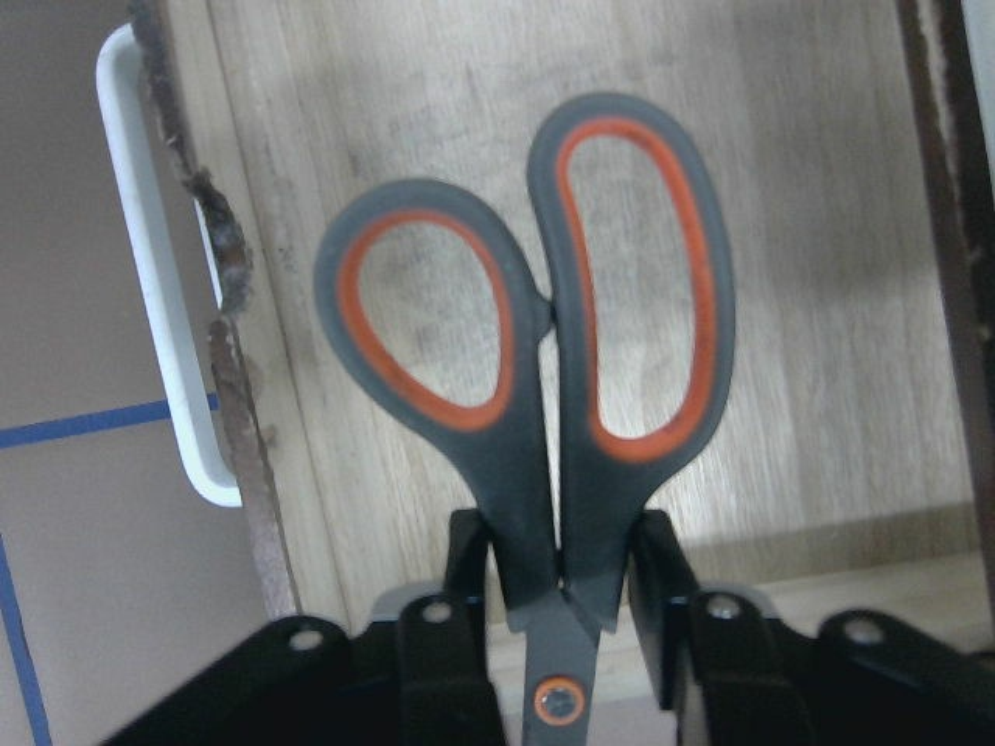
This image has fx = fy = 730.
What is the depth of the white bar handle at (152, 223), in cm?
24.4
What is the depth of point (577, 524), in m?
0.143
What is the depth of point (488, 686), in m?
0.085
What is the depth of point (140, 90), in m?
0.255
